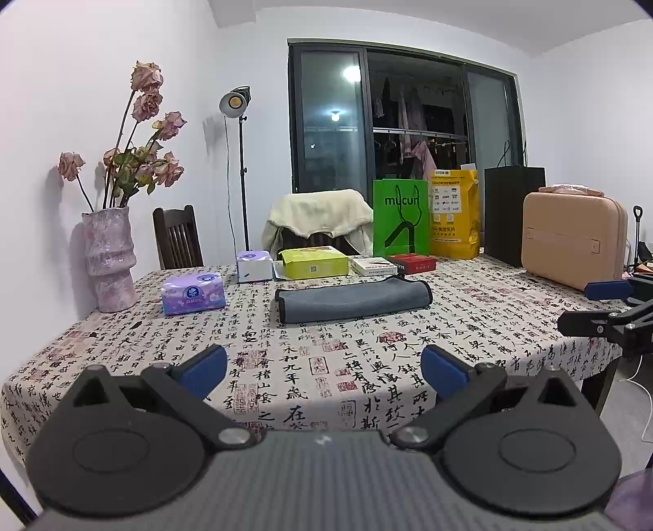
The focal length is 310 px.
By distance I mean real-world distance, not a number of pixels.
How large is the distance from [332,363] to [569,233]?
0.651m

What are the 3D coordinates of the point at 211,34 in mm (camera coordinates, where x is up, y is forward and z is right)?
(1834, 1705, -871)

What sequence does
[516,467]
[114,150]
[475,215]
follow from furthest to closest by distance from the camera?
[475,215] > [114,150] > [516,467]

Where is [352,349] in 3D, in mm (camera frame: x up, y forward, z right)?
(-112, 431, 40)

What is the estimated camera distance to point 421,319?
52.4cm

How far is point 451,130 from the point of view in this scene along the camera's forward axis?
129.08 inches

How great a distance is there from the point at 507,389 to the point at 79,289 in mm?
804

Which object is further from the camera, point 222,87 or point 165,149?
point 222,87

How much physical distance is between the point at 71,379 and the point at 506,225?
46.60 inches

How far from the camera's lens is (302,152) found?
2.310 metres

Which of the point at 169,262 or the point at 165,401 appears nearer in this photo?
the point at 165,401

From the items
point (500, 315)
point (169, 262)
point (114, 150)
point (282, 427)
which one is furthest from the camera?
point (169, 262)

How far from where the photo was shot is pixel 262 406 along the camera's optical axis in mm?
314

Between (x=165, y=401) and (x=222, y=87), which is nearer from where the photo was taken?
(x=165, y=401)

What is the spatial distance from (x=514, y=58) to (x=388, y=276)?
332.2 cm

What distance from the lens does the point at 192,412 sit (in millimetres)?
66

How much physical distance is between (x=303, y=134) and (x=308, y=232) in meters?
1.023

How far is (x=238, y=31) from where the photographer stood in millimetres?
1895

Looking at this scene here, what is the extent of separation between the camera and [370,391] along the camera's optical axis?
33.1cm

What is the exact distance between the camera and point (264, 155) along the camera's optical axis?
2.182m

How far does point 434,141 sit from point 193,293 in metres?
3.458

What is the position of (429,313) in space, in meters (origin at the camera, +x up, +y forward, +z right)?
(-0.077, 0.550, 0.198)

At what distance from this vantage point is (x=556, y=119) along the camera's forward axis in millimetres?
2406
